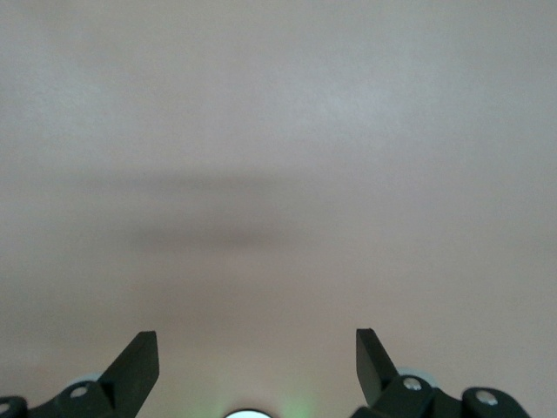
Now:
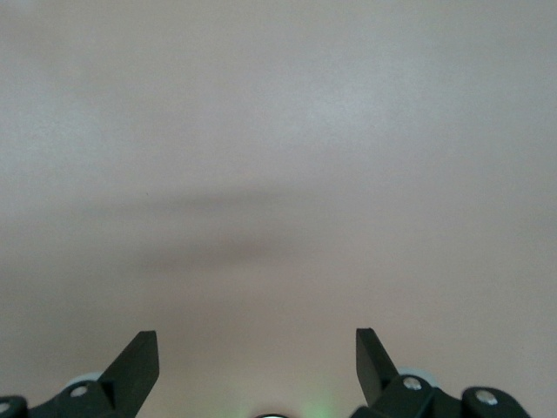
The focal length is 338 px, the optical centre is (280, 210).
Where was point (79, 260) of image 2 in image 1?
[67, 236]
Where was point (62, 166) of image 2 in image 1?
[57, 136]
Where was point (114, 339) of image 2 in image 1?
[97, 319]
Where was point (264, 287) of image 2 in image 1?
[255, 282]
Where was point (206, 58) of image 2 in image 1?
[219, 38]
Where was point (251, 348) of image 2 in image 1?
[236, 342]
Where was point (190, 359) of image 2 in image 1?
[173, 346]
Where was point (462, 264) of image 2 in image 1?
[460, 278]
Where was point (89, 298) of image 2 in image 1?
[74, 275]
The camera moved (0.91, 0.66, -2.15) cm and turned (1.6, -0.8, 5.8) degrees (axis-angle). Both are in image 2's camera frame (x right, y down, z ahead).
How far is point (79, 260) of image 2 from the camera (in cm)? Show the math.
Match in image 1: (67, 236)
Lens distortion: small
Without the rotation = (67, 236) rotated by (-1.6, 0.8, -5.8) degrees = (77, 266)
Parallax in y = 266 - 260 = 6 px, too small to triangulate
Depth: about 65.6 cm
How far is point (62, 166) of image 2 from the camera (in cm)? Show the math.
Match in image 1: (57, 136)
Lens distortion: small
Without the rotation = (57, 136) rotated by (-1.6, 0.8, -5.8) degrees = (59, 169)
Parallax in x = 59 - 62 = -3 px, too small to triangulate
Depth: about 62.1 cm
